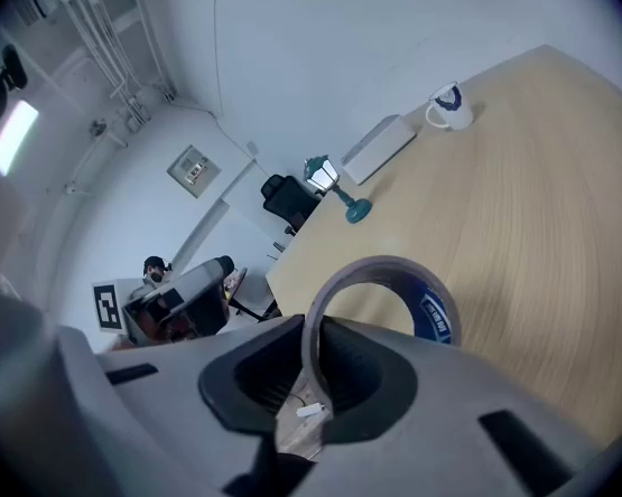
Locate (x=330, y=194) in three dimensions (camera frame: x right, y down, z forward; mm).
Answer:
(94, -265, 790)

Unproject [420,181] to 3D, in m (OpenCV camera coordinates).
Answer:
(0.223, -0.131, 0.290)

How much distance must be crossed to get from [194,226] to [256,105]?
1508 millimetres

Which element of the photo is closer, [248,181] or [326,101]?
[326,101]

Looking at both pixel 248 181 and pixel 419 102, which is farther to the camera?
pixel 248 181

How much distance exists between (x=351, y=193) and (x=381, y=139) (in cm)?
20.6

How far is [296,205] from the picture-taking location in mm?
1997

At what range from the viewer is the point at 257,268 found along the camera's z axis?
84.67 inches

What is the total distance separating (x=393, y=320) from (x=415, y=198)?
0.740 ft

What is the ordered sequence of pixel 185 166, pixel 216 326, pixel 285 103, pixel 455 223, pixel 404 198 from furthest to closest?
pixel 185 166
pixel 285 103
pixel 404 198
pixel 216 326
pixel 455 223

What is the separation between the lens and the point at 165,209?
63.63 inches

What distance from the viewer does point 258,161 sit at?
1969mm

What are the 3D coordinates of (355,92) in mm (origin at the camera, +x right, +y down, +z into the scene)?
(242, -819, 660)

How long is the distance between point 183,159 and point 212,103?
0.78m

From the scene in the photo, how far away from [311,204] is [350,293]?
187.4 cm

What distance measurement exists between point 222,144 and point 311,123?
1.42m

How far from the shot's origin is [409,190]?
306 mm

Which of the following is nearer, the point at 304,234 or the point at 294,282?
the point at 294,282

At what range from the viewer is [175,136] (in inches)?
60.02

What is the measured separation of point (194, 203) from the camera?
1754 millimetres

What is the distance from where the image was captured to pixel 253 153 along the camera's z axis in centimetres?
188.9

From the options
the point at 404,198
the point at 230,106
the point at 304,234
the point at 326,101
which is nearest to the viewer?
the point at 404,198

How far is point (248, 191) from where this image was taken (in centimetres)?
199.7
